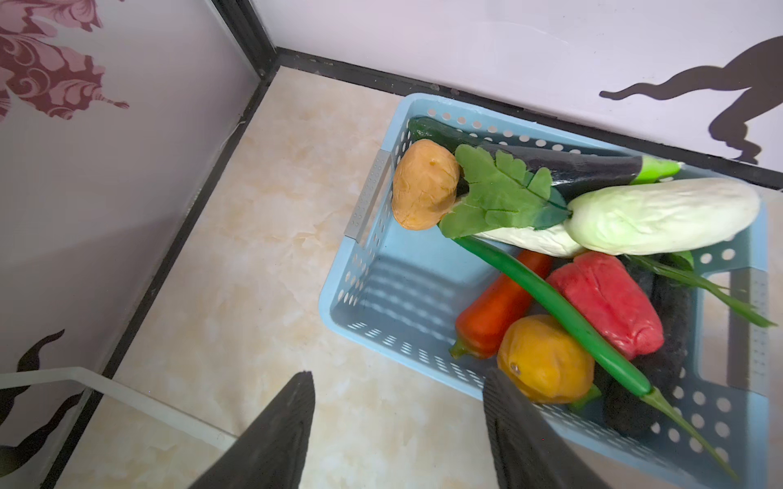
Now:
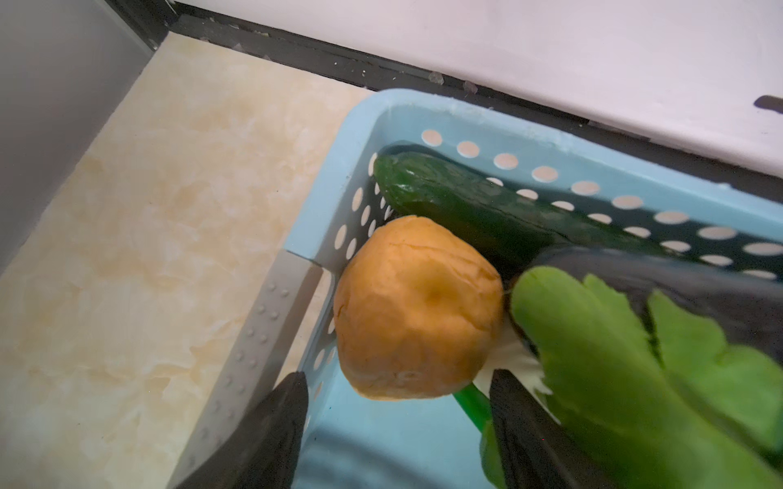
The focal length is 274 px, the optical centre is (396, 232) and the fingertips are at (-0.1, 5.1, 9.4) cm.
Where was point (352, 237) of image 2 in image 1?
[399, 154]
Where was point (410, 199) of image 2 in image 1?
[423, 136]
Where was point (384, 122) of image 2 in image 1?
[412, 106]
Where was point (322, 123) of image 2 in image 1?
[372, 114]
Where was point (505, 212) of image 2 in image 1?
[462, 139]
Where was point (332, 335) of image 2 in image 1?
[391, 199]
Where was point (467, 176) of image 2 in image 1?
[446, 127]
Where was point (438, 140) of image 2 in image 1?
[434, 113]
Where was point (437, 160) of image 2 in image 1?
[434, 121]
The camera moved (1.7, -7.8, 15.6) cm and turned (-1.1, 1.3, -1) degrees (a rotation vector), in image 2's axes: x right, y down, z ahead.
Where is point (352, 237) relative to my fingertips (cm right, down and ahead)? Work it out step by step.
Match in image 1: (399, 154)
Lens distortion: small, but non-square pixels can throw off triangulation
Depth: about 10.3 cm
Right of the camera = (x - centre x) * depth / focal length = (352 - 396) * 10.3 / 274 = -1.7 cm
Down from the camera = (y - centre y) * depth / focal length = (237 - 232) * 10.3 / 274 = 0.2 cm
From the fingertips = (right, down, depth) - fingertips = (-1.7, 0.2, 10.3) - (-0.1, 5.1, 9.4) = (-1.6, -4.9, 0.9) cm
Would the fingertips close on that exact spot? no
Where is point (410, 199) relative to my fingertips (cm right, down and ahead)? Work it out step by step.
Match in image 1: (423, 136)
Lens distortion: small, but non-square pixels can throw off triangulation
Depth: about 10.5 cm
Right of the camera = (x - centre x) * depth / focal length = (410 - 396) * 10.5 / 274 = 0.5 cm
Down from the camera = (y - centre y) * depth / focal length = (199 - 232) * 10.5 / 274 = -1.3 cm
From the fingertips = (right, down, depth) - fingertips = (0.5, -1.3, 10.5) - (-0.1, 5.1, 9.4) = (0.6, -6.4, 1.1) cm
Would the fingertips close on that exact spot? no
